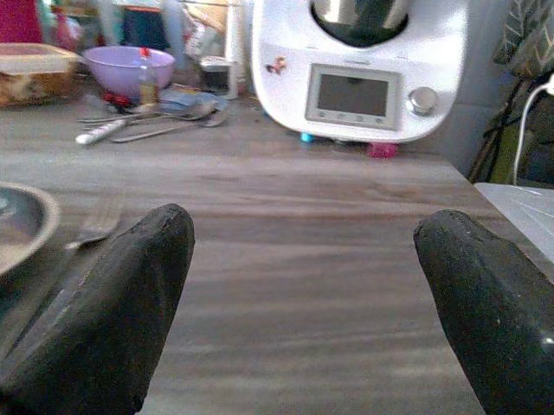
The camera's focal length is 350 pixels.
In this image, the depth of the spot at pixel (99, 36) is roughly 65.7 cm.
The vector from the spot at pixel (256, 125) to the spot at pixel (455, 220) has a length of 44.7 cm.
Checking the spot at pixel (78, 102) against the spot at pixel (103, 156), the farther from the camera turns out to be the spot at pixel (78, 102).
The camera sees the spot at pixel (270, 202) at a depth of 31.9 cm.
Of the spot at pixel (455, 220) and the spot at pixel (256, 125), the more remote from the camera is the spot at pixel (256, 125).
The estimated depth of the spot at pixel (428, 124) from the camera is 45.1 cm.
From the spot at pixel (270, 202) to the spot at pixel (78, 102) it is 39.7 cm.
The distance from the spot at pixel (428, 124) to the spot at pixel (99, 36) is 60.8 cm.
